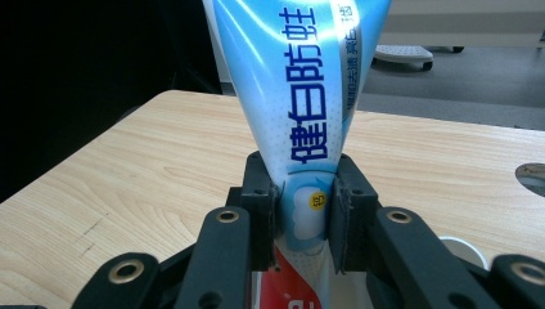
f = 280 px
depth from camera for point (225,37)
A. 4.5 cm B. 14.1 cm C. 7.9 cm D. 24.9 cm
C.

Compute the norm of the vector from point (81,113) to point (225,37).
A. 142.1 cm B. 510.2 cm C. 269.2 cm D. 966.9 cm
A.

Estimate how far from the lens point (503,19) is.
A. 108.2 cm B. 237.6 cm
A.

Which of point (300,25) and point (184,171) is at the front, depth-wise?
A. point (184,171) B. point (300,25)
B.

